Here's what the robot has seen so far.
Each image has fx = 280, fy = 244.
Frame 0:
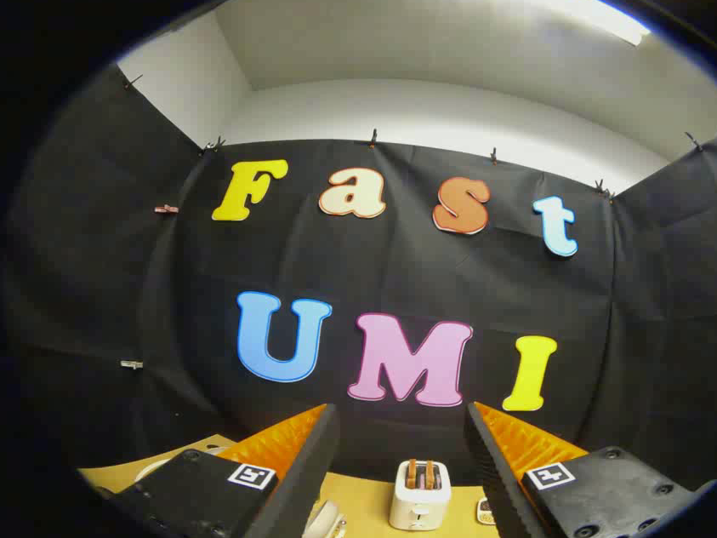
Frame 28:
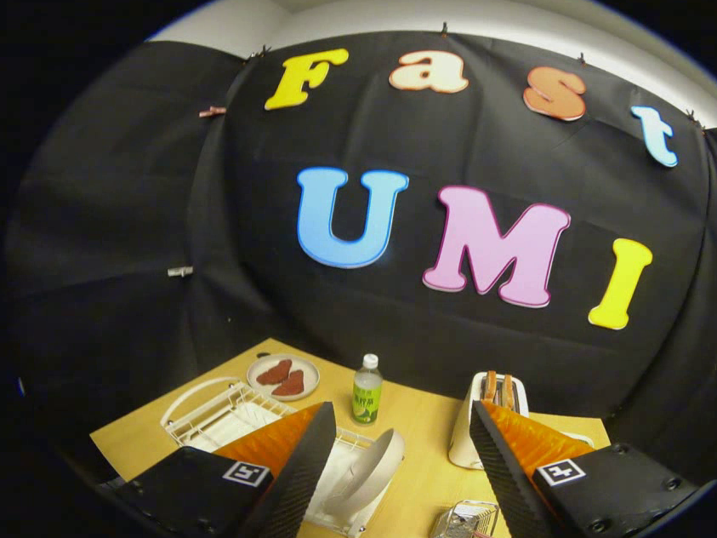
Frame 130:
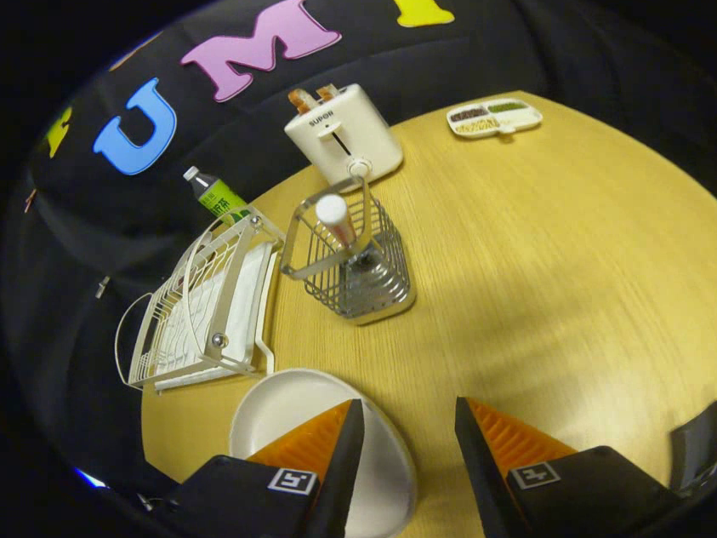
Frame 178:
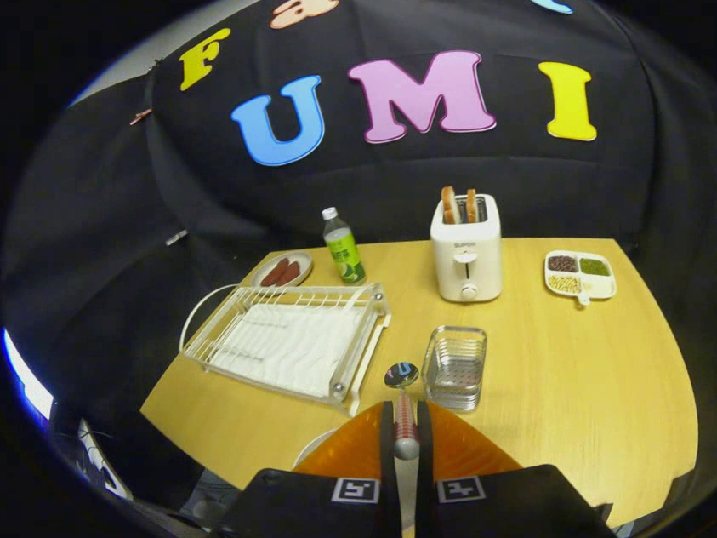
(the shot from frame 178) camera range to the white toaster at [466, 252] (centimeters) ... 45
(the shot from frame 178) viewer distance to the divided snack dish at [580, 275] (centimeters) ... 45
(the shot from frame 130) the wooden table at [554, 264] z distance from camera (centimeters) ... 19
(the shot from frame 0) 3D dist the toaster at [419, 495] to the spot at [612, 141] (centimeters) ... 258
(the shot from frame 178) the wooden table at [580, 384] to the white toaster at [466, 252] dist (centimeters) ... 32
